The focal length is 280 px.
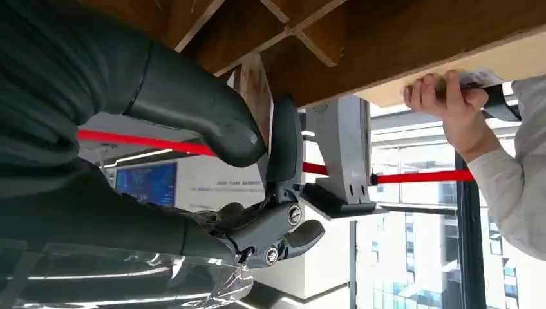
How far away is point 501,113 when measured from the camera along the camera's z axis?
83.8cm

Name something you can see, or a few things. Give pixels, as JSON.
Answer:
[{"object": "card", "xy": [257, 97]}]
